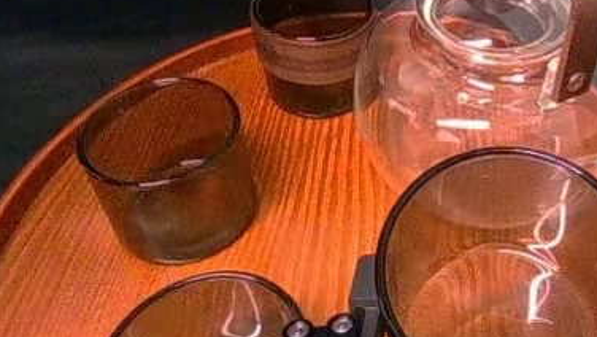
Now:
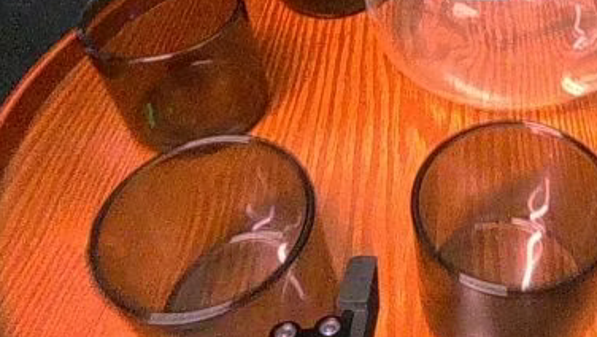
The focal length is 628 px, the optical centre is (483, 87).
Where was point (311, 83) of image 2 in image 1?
[299, 187]
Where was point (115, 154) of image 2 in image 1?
[104, 261]
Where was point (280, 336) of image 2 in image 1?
on the gripper
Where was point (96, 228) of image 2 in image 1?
out of view
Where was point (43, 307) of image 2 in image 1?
out of view
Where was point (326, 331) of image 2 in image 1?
on the gripper
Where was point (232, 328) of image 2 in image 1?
out of view
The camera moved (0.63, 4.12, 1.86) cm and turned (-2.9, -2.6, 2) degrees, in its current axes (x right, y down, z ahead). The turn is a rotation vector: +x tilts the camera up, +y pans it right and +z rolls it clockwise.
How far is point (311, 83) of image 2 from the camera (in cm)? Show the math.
Same point in image 1: (299, 187)
Lens distortion: small
Without the rotation = (299, 187) rotated by (2.9, 2.6, -2) degrees = (334, 159)
Disparity in y = 159 - 83 = 76 px
Pixels from centre = 159 - 87 = 72 px
Depth = (focal length * move down - pixels from centre * move ahead) / disparity = (628 * 4.12 - 72 * 1.86) / 76 = (2587.36 - 133.92) / 76 = 2453.44 / 76 = 32.3 cm
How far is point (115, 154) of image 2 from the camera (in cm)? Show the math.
Same point in image 1: (104, 261)
Lens distortion: small
Without the rotation = (104, 261) rotated by (2.9, 2.6, -2) degrees = (152, 235)
Disparity in y = 235 - 154 = 81 px
Pixels from centre = 235 - 87 = 148 px
Depth = (focal length * move down - pixels from centre * move ahead) / disparity = (628 * 4.12 - 148 * 1.86) / 81 = (2587.36 - 275.28) / 81 = 2312.08 / 81 = 28.5 cm
